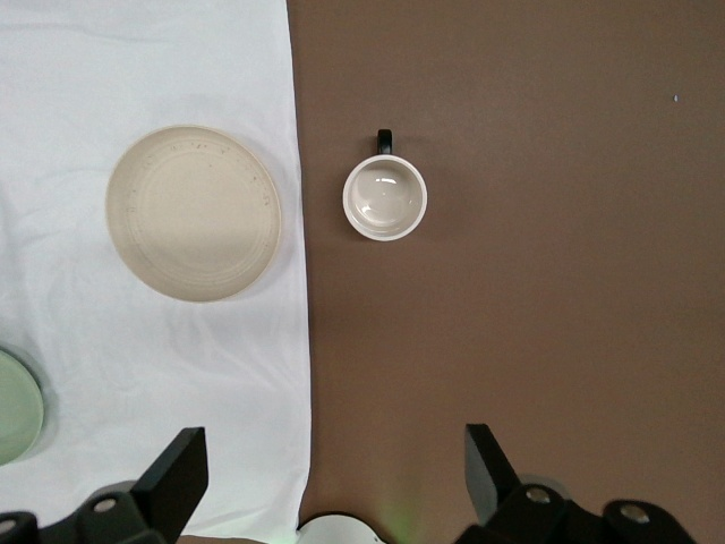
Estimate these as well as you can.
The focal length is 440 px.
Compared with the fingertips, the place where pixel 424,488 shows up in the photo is lower.
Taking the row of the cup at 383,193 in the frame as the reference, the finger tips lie below it.
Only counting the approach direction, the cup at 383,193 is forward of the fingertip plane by 17 in.
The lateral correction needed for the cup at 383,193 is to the right.
